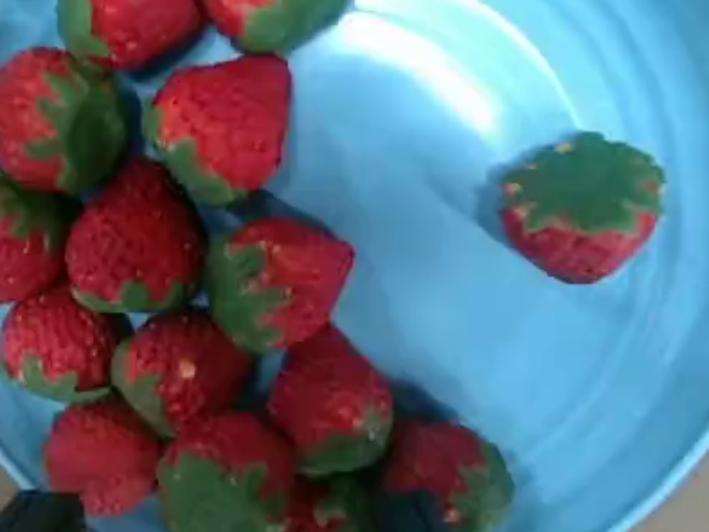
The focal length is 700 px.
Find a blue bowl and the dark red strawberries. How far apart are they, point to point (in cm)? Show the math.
Blue bowl: pixel (700, 123), depth: about 14.7 cm
Dark red strawberries: pixel (177, 286), depth: about 15.9 cm
Offset in the image plane: about 11.8 cm
Depth offset = 15.9 - 14.7 = 1.2 cm
Straight-line distance = sqrt(offset in the image plane^2 + depth offset^2) = sqrt(11.8^2 + 1.2^2) = 11.9 cm
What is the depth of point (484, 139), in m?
0.165
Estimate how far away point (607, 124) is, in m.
0.159
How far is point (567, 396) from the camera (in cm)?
18.0
